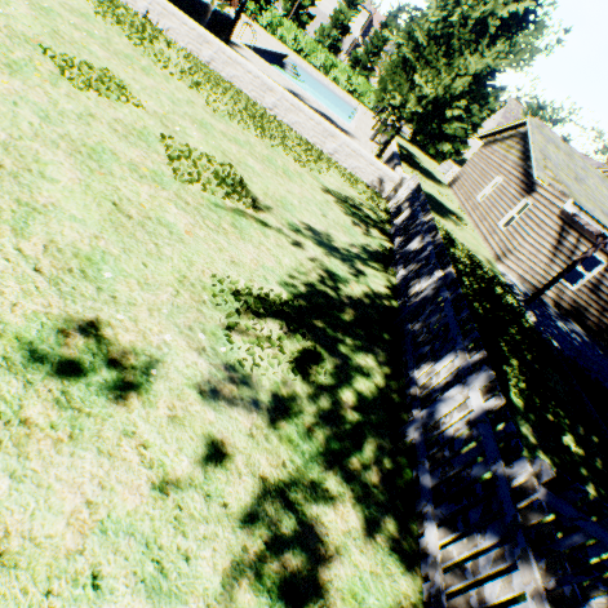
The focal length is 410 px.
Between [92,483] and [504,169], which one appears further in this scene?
[504,169]

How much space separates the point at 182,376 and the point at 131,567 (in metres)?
1.53

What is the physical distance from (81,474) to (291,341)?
2.84 meters

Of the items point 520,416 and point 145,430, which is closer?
point 145,430

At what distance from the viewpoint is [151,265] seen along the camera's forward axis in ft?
14.6

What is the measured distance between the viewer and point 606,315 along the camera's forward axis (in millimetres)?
18484

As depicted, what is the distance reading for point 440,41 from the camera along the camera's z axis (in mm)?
13121

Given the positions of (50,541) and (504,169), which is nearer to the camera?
(50,541)

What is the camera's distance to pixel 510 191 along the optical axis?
69.7 ft

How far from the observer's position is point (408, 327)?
6.76 meters

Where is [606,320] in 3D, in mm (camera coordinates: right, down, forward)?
(12718, 667, 18589)

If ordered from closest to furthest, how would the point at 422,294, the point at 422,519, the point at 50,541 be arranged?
the point at 50,541
the point at 422,519
the point at 422,294

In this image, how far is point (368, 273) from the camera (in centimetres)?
832

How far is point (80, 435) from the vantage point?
9.02ft

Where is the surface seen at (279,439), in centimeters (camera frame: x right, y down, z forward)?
(-24, 124, 383)

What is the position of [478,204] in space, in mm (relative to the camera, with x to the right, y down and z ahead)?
(9650, -5614, 23787)

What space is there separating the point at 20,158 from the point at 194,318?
8.90 feet

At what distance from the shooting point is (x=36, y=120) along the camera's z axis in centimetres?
510

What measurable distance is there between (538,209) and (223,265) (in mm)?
16907

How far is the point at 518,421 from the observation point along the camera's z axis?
745 cm

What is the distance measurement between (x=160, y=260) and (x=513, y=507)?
4033 mm

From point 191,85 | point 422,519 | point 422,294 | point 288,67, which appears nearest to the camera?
point 422,519

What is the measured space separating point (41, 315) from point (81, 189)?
2128 mm
